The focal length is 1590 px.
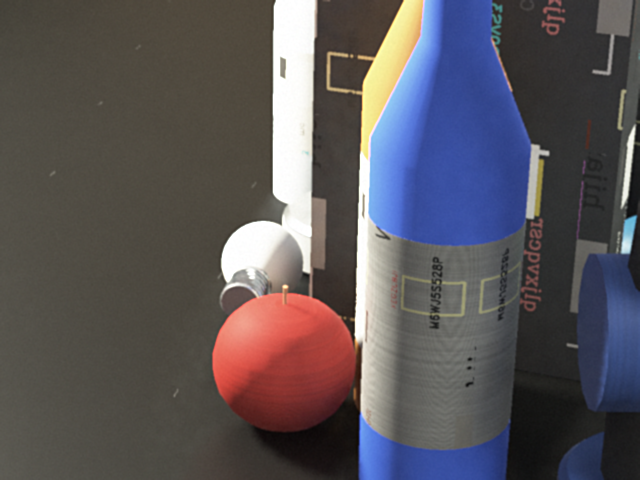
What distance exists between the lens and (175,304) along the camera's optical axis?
0.998 metres

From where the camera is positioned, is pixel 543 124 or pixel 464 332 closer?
pixel 464 332

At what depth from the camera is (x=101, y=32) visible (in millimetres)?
1498

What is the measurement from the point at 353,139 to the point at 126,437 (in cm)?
21.0

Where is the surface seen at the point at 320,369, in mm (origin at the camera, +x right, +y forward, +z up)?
(0, 829, -67)

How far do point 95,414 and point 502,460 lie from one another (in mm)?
229

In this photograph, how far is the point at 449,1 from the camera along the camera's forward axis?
707mm

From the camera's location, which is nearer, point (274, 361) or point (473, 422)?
point (473, 422)

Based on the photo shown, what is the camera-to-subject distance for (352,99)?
89.6 centimetres

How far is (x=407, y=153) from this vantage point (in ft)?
2.369

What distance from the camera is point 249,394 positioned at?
832 millimetres

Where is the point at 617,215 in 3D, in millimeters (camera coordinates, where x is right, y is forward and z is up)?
(166, 889, 14)

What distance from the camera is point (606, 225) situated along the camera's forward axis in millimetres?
875

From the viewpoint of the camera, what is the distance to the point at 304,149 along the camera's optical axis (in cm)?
112.0

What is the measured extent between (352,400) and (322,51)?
0.196m

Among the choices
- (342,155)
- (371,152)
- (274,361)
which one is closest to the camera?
(371,152)

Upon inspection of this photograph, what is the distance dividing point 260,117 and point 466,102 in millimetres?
598
